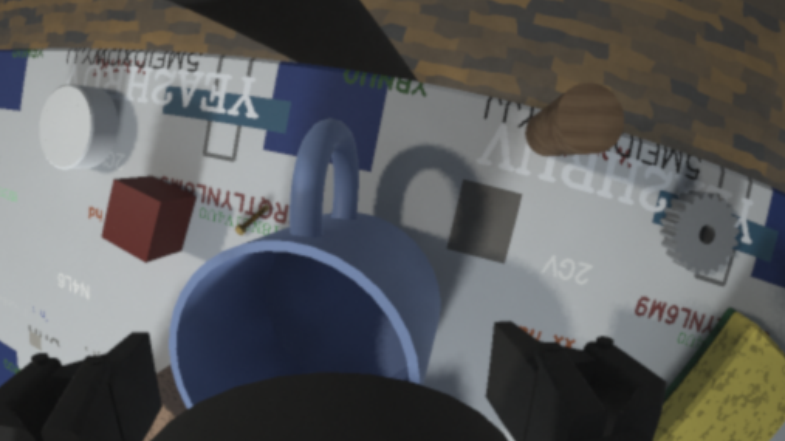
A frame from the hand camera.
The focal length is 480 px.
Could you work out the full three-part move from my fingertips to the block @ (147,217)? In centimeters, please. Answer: Left: 7.7 cm / up: 2.8 cm / forward: 8.9 cm
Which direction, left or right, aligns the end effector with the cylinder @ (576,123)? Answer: Right
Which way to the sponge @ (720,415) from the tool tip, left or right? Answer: Right
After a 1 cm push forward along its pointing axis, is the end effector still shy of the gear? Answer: Yes
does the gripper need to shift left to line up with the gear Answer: No
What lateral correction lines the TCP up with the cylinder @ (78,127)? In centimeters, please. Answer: Left: 12.6 cm
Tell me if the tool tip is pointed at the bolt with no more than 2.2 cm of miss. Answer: No
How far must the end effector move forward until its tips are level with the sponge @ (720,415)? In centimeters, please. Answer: 0.7 cm
